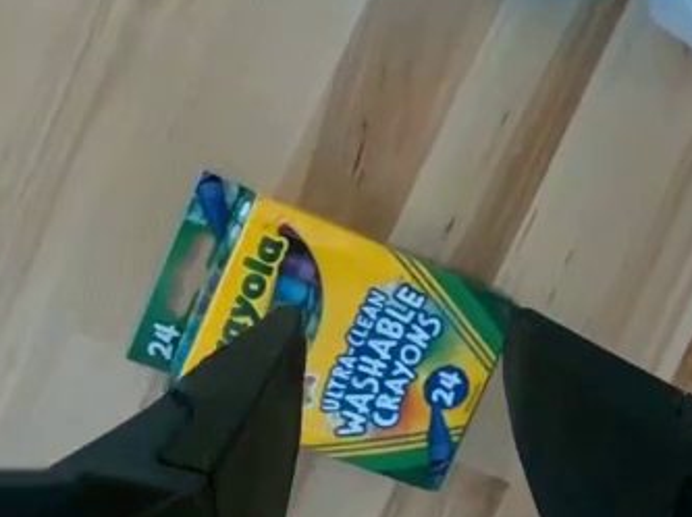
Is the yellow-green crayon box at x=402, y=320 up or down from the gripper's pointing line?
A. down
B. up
A
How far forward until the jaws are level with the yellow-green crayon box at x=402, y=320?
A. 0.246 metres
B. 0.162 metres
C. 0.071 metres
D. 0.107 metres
D
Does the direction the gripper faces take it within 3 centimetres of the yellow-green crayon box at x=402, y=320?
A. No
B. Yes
A
